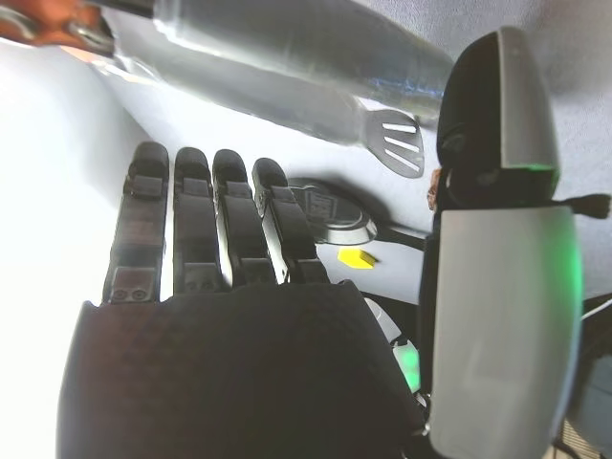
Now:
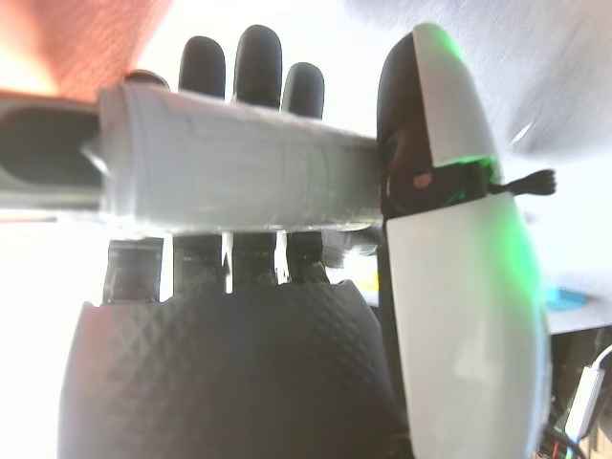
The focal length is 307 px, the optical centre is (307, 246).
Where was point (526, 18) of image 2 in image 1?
out of view
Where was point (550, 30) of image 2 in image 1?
out of view
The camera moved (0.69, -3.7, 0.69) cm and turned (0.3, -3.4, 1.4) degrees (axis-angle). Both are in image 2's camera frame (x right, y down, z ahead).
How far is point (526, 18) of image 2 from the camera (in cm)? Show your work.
In image 1: out of view, so can't triangulate
Depth by eye ≈ 11.1 cm
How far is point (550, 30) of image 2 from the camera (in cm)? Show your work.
In image 1: out of view, so can't triangulate
Depth by eye ≈ 11.1 cm
